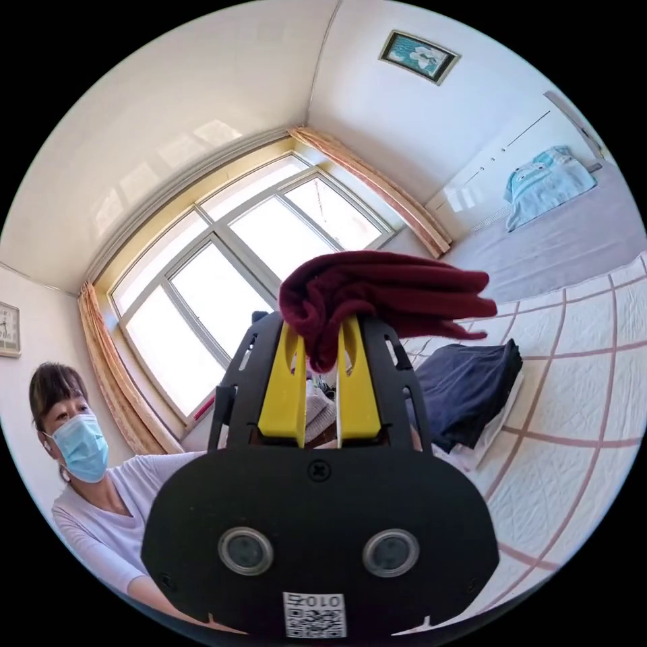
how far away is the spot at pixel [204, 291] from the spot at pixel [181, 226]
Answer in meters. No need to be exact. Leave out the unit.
0.8
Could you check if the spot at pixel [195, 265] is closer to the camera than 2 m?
yes
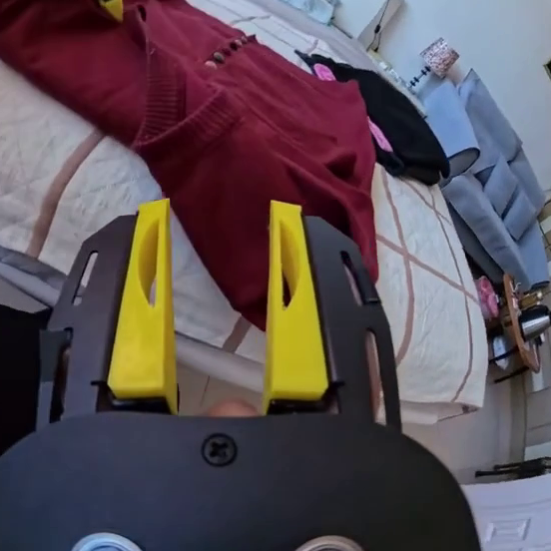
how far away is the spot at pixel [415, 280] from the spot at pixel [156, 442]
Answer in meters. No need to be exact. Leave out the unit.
0.3
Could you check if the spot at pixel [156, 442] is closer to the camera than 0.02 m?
no
